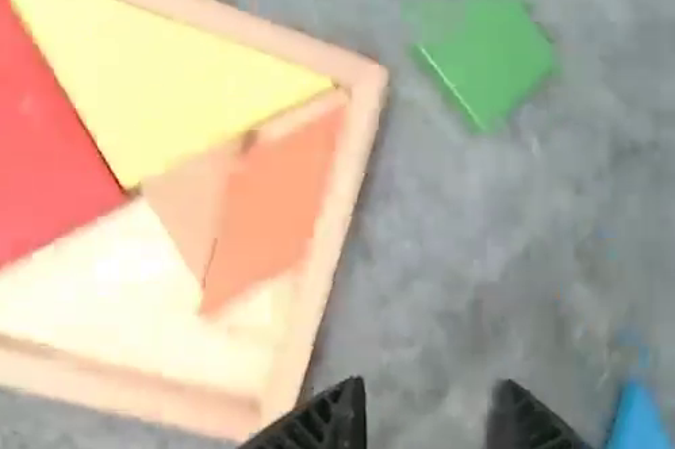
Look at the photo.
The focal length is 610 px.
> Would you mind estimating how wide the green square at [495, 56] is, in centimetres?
3.6 centimetres
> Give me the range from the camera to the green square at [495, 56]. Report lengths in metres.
0.195 metres
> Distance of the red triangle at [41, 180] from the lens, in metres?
0.176 metres
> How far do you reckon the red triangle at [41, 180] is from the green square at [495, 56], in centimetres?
14.1 centimetres
